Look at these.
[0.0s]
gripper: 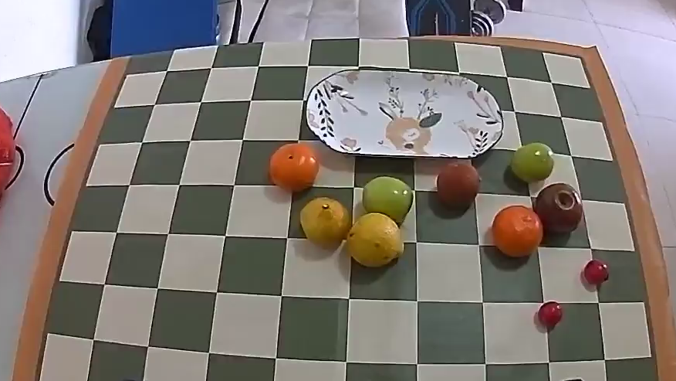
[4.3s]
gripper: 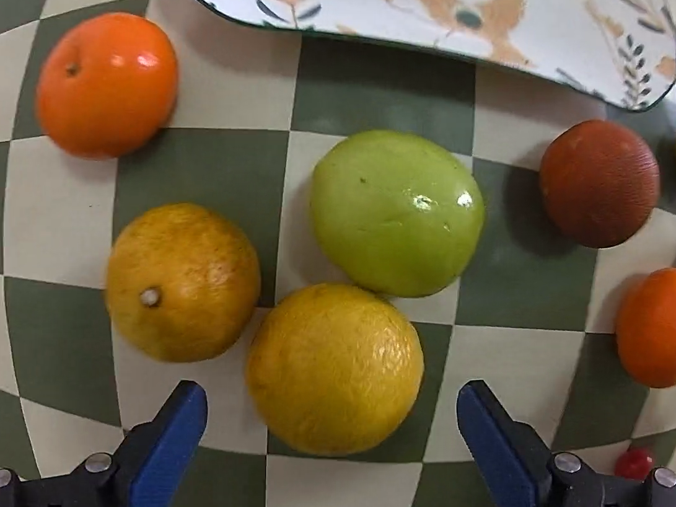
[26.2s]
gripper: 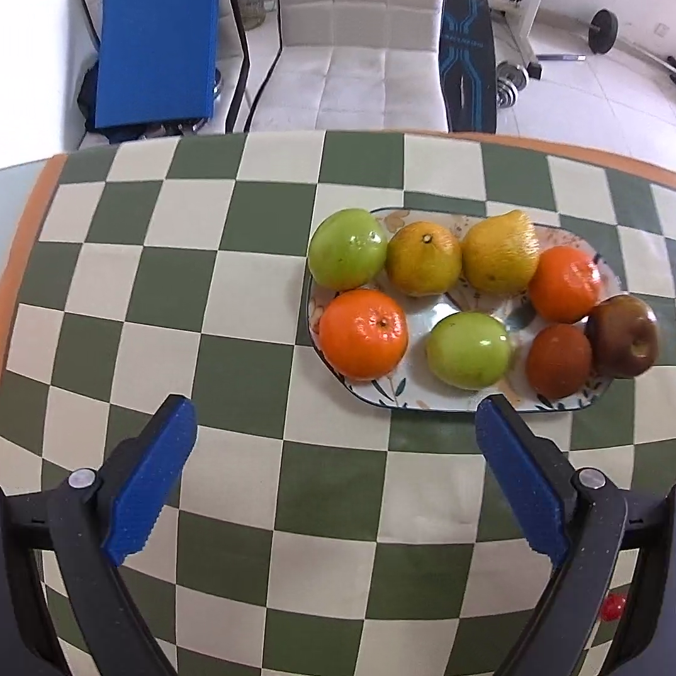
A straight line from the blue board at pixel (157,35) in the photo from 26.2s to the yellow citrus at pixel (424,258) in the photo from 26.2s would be 0.782 meters long.
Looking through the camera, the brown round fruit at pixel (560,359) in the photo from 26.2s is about 0.232 meters away.
